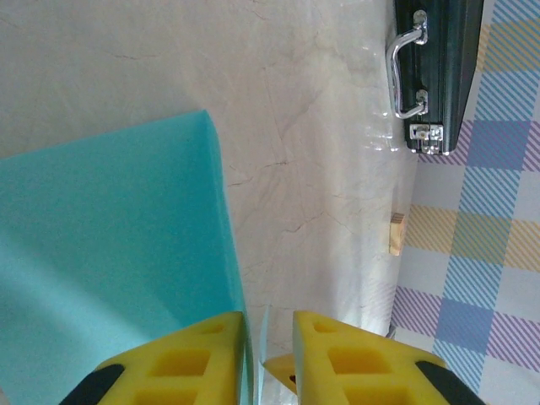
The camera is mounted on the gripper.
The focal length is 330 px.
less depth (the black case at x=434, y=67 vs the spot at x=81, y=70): the spot at x=81, y=70
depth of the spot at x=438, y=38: 339 mm
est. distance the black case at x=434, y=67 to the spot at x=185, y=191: 350 mm
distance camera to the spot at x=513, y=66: 572 mm
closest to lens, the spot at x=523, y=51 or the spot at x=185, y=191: the spot at x=185, y=191
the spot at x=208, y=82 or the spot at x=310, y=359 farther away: the spot at x=208, y=82
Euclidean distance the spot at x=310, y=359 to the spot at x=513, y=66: 714 mm
